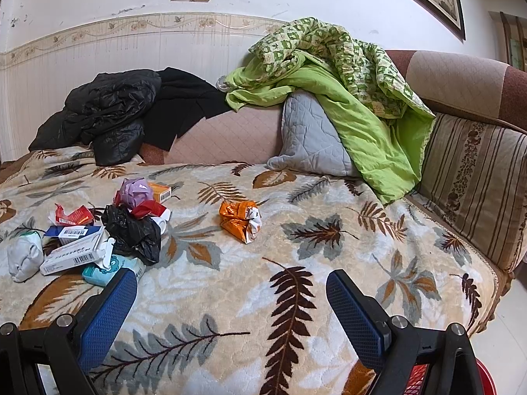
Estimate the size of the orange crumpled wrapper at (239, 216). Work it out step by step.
Real size ≈ 6.5 cm
Edge pixels: (239, 201), (240, 241)
Apparent size = sqrt((240 - 239)^2 + (241 - 201)^2) = 40 px
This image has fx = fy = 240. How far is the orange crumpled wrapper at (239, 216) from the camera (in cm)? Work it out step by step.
Distance from the camera = focal length * real size / apparent size = 240 * 6.5 / 40 = 39.0 cm
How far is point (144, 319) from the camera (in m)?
0.227
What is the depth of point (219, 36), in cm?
84.3
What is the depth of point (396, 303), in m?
0.250
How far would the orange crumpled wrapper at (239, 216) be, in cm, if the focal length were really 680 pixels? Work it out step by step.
Distance from the camera = focal length * real size / apparent size = 680 * 6.5 / 40 = 110.5 cm
